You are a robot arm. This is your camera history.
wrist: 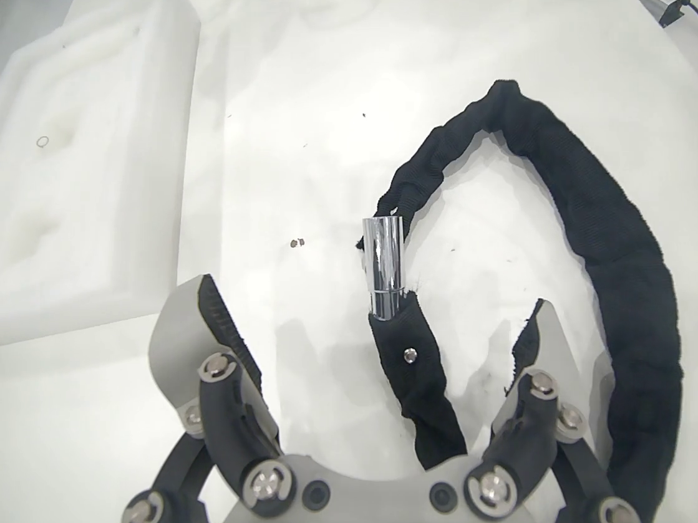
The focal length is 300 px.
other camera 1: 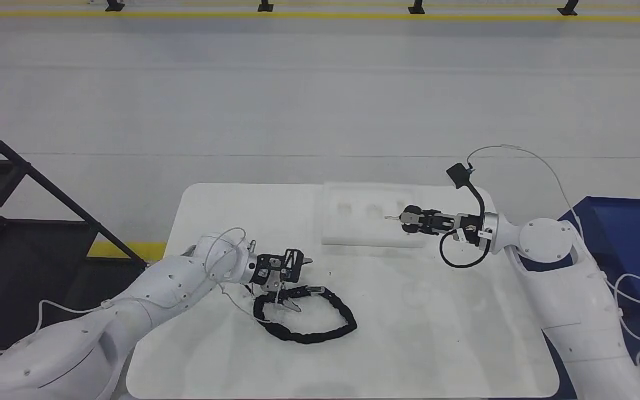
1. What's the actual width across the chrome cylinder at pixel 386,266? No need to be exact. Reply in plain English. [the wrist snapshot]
About 2cm.
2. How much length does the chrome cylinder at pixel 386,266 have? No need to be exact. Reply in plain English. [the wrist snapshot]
Roughly 5cm.
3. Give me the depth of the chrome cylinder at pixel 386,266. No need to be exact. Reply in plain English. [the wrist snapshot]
The camera is 14cm from the chrome cylinder at pixel 386,266.
